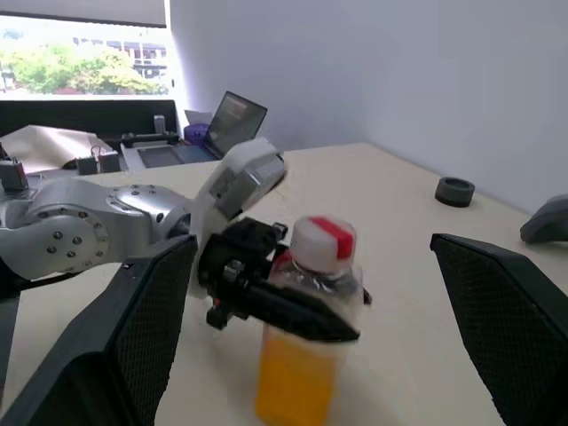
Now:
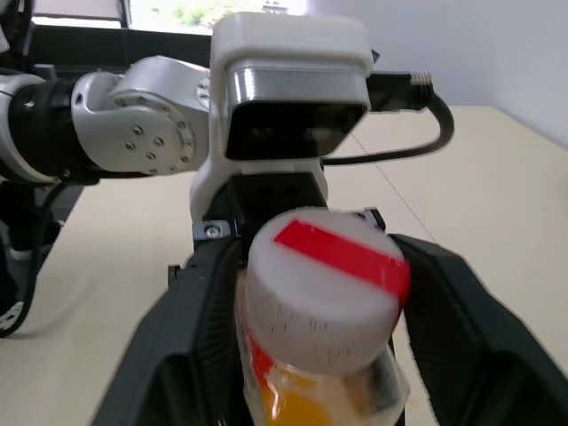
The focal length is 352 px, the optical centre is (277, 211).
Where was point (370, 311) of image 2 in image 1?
moved
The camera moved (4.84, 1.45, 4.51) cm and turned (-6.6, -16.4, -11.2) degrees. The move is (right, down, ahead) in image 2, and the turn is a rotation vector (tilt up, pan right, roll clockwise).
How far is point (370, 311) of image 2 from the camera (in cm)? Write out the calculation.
Match in image 1: it moved, so can't triangulate
Depth by eye ≈ 7.8 cm
